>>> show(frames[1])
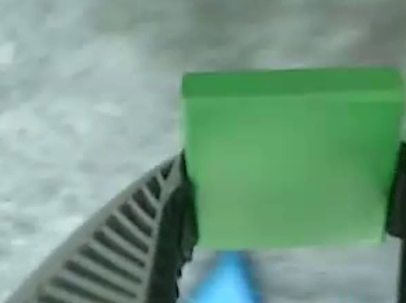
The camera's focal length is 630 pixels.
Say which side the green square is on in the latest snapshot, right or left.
right

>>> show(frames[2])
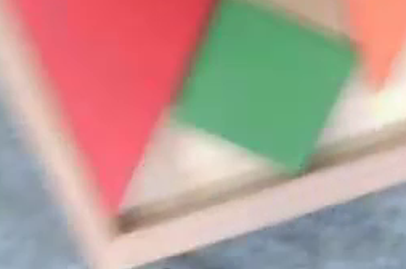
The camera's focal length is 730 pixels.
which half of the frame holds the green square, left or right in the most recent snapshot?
right

